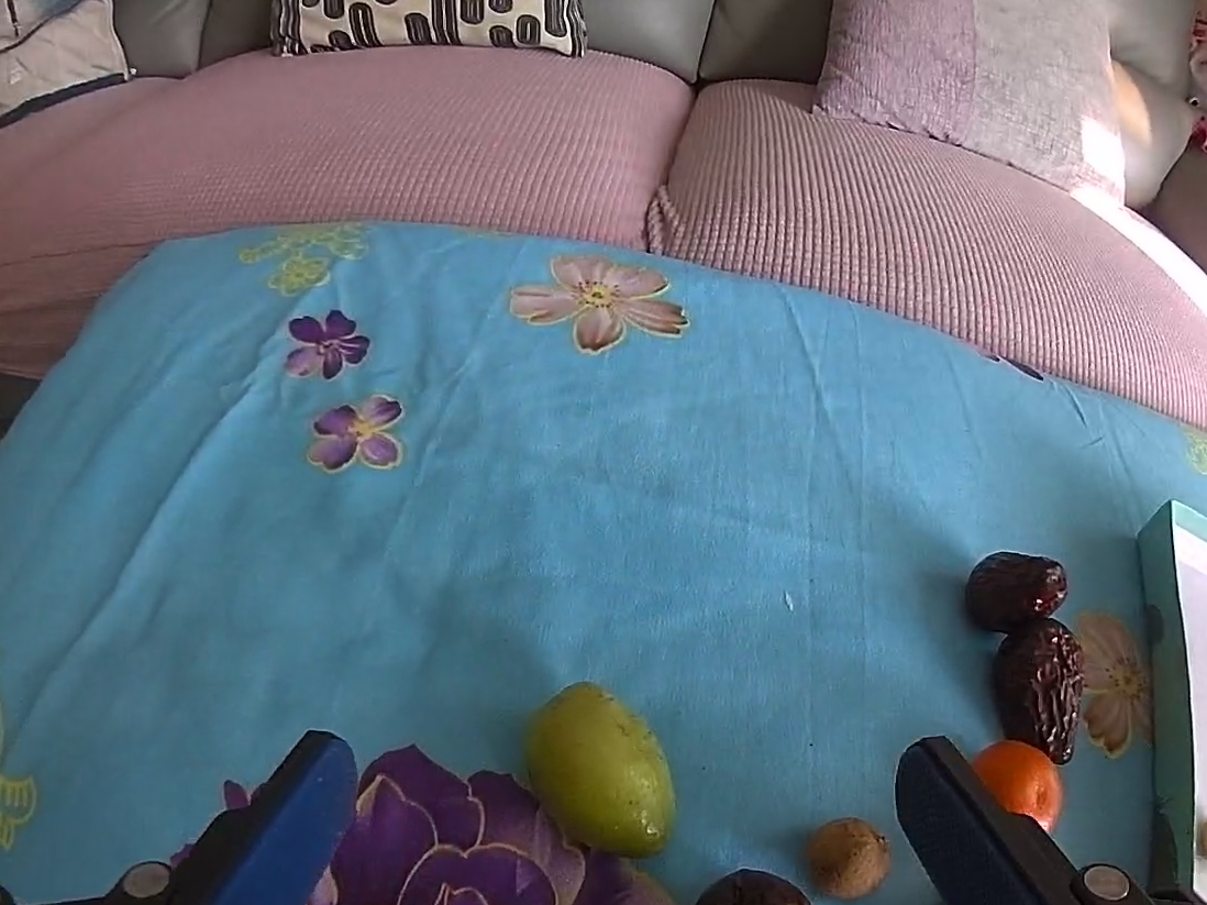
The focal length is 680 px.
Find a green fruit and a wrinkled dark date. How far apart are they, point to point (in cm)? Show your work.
Green fruit: pixel (596, 766), depth ≈ 17.0 cm
Wrinkled dark date: pixel (1036, 672), depth ≈ 20.8 cm
Offset across the image ≈ 15.6 cm
Depth offset = 20.8 − 17.0 = 3.8 cm
Straight-line distance = √(offset across the image² + depth offset²) = √(15.6² + 3.8²) = 16.1 cm
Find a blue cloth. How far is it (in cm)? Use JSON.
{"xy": [376, 484], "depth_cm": 24.5}
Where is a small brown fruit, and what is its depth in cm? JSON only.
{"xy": [845, 851], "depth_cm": 17.0}
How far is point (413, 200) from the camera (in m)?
0.403
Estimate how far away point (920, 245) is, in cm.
42.1
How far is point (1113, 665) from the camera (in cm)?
24.1
